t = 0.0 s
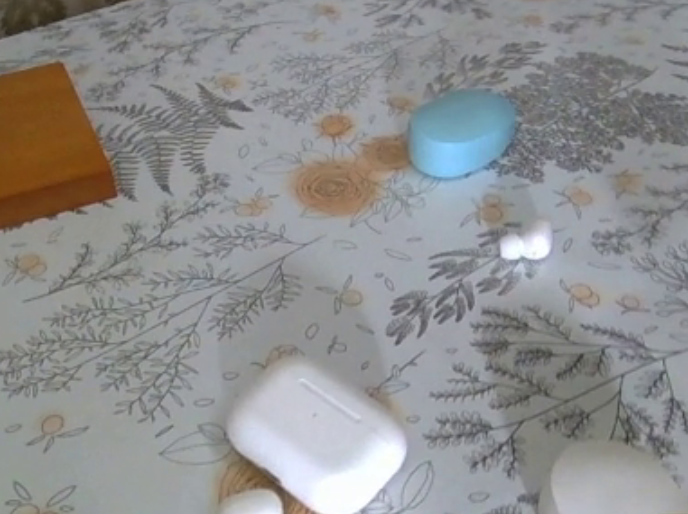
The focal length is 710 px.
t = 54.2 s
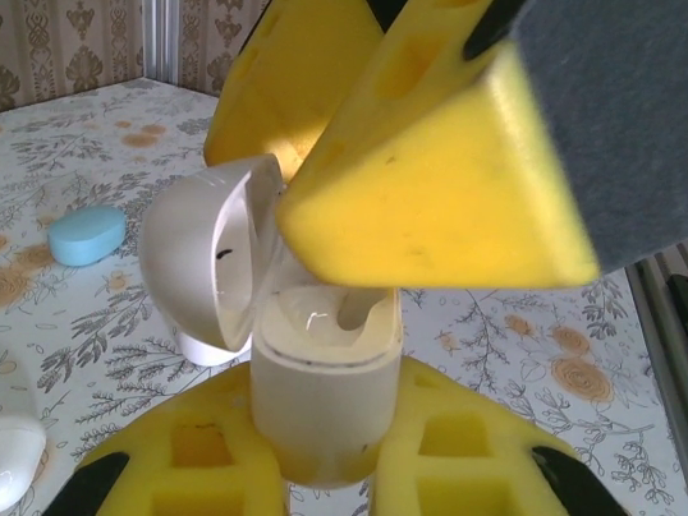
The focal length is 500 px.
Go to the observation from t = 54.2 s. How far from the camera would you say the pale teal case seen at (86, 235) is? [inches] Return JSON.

{"answer_in": 14.0}

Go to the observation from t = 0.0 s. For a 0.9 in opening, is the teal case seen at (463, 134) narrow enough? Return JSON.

{"answer": false}

